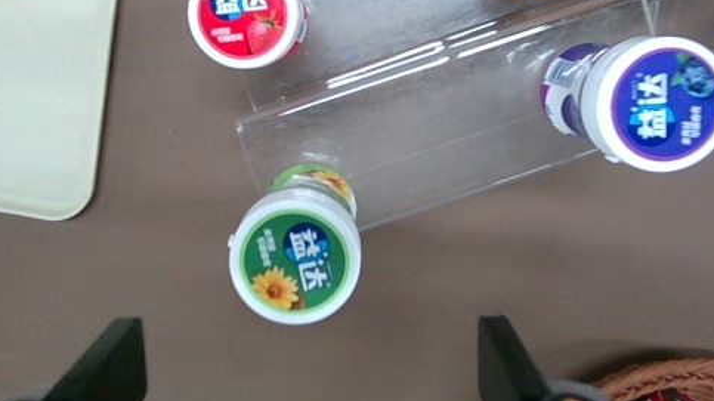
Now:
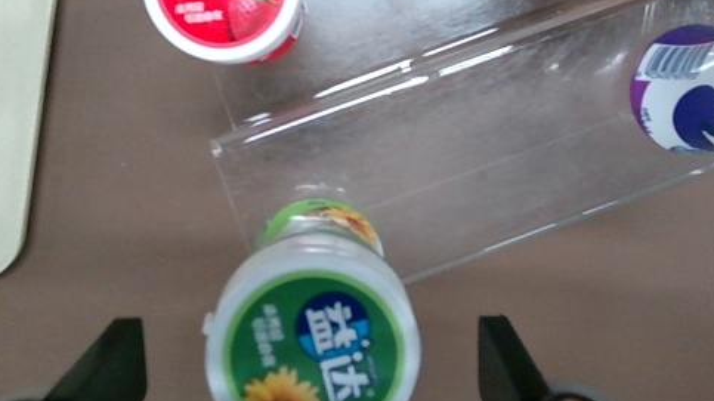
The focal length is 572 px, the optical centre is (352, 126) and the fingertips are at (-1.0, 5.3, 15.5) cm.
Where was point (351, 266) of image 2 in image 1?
[318, 208]
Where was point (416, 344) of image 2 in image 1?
[357, 256]
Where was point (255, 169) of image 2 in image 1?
[266, 142]
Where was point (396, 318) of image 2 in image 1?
[345, 241]
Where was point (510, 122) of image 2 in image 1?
[453, 112]
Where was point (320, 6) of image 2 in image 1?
[320, 16]
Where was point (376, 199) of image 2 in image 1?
[354, 165]
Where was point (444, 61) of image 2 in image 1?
[404, 66]
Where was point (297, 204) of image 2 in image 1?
[296, 168]
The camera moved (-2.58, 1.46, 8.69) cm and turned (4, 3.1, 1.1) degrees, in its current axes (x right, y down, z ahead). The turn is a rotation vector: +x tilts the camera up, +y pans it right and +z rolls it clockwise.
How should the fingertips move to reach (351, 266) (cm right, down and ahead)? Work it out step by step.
Same point in image 1: (318, 208)
Lens distortion: small
Corrected for the turn = (318, 208) rotated by (-4, -3.1, -1.1) degrees = (288, 251)
Disparity in x = 288 - 351 = -63 px
Pixels from centre = 288 - 352 = -64 px
Depth = (focal length × move right - pixels from centre × move ahead) / disparity = (572 × (-2.58) - (-64) × 8.69) / (-63) = (-1475.76 - (-556.16)) / (-63) = -919.6 / (-63) = 14.6 cm
Right of the camera = (x - centre x) × depth / focal length = (351 - 352) × 14.6 / 572 = 0.0 cm
Down from the camera = (y - centre y) × depth / focal length = (266 - 126) × 14.6 / 572 = 3.6 cm
From the fingertips = (right, down, depth) - fingertips = (0.0, 3.6, 14.6) - (-1.0, 5.3, 15.5) = (1.0, -1.7, -0.9) cm
Is that point where the fingertips would close? maybe
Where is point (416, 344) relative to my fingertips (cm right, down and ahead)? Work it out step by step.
Same point in image 1: (357, 256)
Lens distortion: small
Corrected for the turn = (357, 256) rotated by (-4, -3.1, -1.1) degrees = (329, 299)
Disparity in x = 329 - 416 = -87 px
Pixels from centre = 329 - 352 = -23 px
Depth = (focal length × move right - pixels from centre × move ahead) / disparity = (572 × (-2.58) - (-23) × 8.69) / (-87) = (-1475.76 - (-199.87)) / (-87) = -1275.89 / (-87) = 14.7 cm
Right of the camera = (x - centre x) × depth / focal length = (416 - 352) × 14.7 / 572 = 1.6 cm
Down from the camera = (y - centre y) × depth / focal length = (344 - 126) × 14.7 / 572 = 5.6 cm
From the fingertips = (right, down, depth) - fingertips = (1.6, 5.6, 14.7) - (-1.0, 5.3, 15.5) = (2.6, 0.3, -0.8) cm
Is that point where the fingertips would close? maybe
